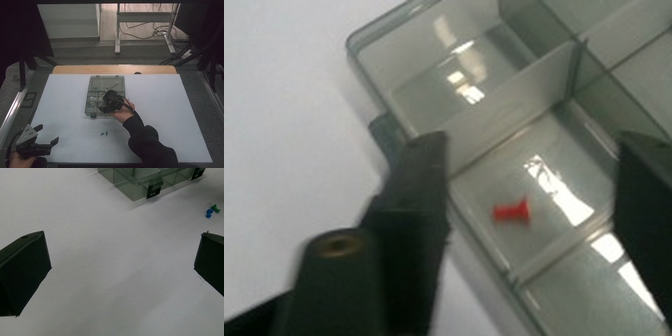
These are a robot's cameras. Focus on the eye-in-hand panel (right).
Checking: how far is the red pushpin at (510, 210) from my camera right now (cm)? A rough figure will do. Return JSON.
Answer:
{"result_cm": 17}
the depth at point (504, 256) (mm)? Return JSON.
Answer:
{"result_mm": 167}
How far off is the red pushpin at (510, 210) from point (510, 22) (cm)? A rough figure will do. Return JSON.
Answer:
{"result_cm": 8}
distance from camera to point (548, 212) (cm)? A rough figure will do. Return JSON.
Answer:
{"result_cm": 17}
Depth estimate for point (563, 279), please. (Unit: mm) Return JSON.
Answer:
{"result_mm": 161}
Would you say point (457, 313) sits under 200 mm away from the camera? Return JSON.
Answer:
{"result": true}
